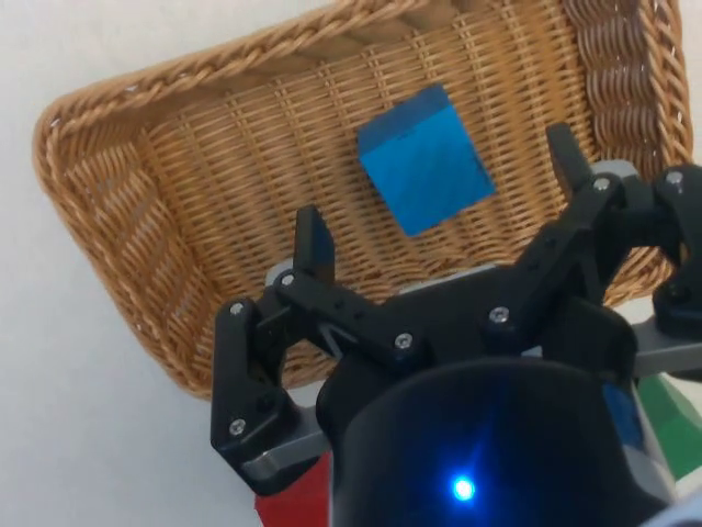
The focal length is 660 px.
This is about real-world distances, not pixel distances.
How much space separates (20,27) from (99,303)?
0.167 metres

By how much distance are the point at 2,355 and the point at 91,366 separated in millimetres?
58

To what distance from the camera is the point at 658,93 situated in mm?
308

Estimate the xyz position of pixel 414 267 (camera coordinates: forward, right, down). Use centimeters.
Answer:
(40.3, 3.7, -0.5)

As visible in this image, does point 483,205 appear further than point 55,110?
Yes

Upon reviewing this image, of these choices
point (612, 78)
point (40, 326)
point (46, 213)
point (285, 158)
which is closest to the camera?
point (612, 78)

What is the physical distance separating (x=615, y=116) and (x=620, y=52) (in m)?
0.036

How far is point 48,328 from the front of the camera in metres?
0.438

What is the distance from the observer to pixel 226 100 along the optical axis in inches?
13.86

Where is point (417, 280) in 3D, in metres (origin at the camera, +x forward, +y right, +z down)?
(0.404, 0.039, 0.003)

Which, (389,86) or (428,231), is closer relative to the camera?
(389,86)

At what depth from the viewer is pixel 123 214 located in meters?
0.355

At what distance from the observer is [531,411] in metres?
0.113

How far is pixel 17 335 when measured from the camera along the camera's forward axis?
1.445 ft

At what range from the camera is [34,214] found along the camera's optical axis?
39.9 cm

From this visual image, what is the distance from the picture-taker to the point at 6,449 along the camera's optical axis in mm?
489

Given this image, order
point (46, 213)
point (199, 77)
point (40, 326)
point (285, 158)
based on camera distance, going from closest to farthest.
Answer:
point (199, 77) < point (285, 158) < point (46, 213) < point (40, 326)

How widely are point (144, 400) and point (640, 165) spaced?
1.142 ft

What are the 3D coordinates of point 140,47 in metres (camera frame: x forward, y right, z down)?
(0.354, -0.112, -0.120)

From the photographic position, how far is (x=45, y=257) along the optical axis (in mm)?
413

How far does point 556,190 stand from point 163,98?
218mm

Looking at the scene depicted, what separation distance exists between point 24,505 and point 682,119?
518 millimetres

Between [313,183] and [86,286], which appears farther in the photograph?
[86,286]
